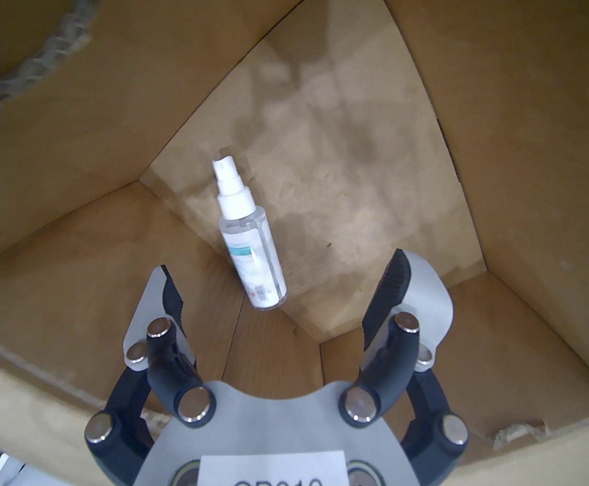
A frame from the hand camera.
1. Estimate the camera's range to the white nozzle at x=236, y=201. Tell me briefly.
The distance between the lens and the white nozzle at x=236, y=201 is 0.173 m.
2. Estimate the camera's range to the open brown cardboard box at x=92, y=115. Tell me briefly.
The distance between the lens and the open brown cardboard box at x=92, y=115 is 0.078 m.
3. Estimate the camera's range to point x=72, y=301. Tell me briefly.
The distance between the lens and point x=72, y=301 is 0.111 m.
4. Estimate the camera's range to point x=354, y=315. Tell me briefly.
The distance between the lens and point x=354, y=315 is 0.275 m.
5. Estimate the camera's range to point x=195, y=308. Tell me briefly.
The distance between the lens and point x=195, y=308 is 0.173 m.
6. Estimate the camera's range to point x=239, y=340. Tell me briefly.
The distance between the lens and point x=239, y=340 is 0.193 m.
